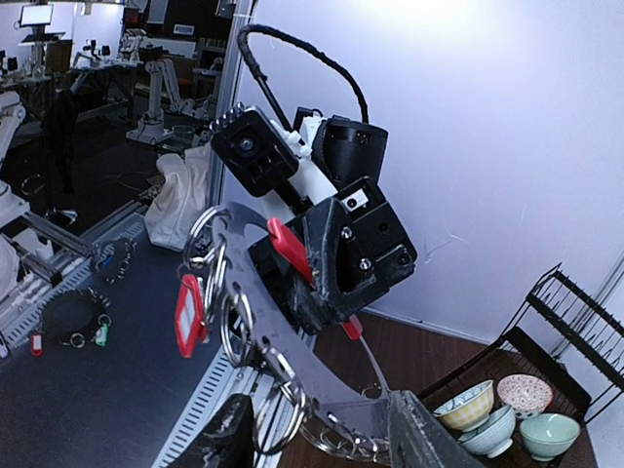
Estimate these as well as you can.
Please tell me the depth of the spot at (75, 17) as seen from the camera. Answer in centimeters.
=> 232
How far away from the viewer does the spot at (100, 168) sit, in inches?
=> 96
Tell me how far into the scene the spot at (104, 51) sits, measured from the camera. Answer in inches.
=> 116
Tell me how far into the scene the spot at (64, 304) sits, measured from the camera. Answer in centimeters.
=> 50
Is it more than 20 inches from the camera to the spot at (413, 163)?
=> yes
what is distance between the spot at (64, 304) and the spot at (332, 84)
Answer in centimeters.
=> 67
